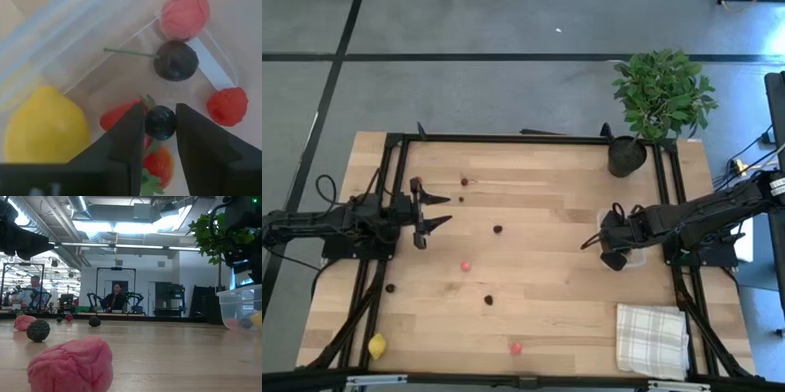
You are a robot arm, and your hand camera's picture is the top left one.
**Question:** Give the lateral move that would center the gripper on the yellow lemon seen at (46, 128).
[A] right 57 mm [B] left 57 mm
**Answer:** [B]

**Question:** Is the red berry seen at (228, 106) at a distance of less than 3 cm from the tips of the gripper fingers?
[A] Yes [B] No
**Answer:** [B]

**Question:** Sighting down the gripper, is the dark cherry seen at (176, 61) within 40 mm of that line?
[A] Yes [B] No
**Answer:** [A]

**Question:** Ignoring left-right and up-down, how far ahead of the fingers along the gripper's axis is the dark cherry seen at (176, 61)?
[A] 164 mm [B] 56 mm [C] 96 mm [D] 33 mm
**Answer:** [D]

